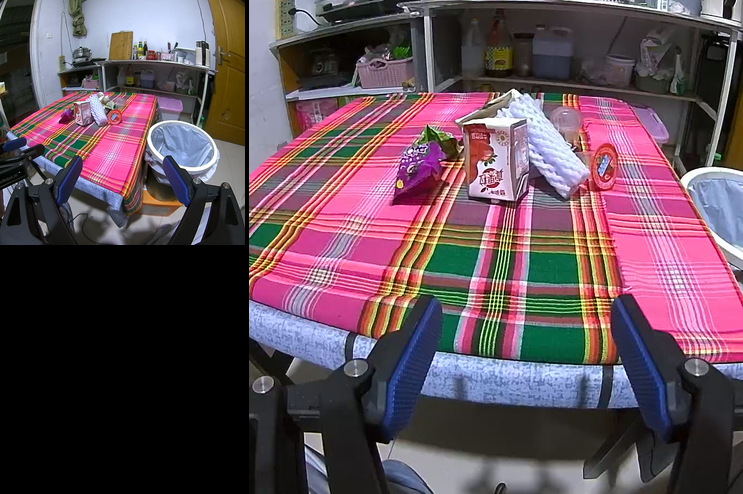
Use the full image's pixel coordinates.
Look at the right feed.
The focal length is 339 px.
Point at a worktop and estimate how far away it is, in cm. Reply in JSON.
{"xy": [324, 224], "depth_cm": 28.4}
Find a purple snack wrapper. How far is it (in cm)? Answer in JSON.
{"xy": [417, 171], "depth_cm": 30.4}
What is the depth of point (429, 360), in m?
0.098
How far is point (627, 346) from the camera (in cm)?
9.6
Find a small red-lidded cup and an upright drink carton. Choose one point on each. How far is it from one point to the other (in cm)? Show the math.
Small red-lidded cup: at (604, 168), depth: about 33.8 cm
Upright drink carton: at (496, 160), depth: about 30.2 cm
Difference across the image: about 10.7 cm
Depth difference = 33.8 - 30.2 = 3.6 cm
Straight-line distance = sqrt(difference across the image^2 + depth difference^2) = sqrt(10.7^2 + 3.6^2) = 11.3 cm
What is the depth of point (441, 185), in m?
0.348
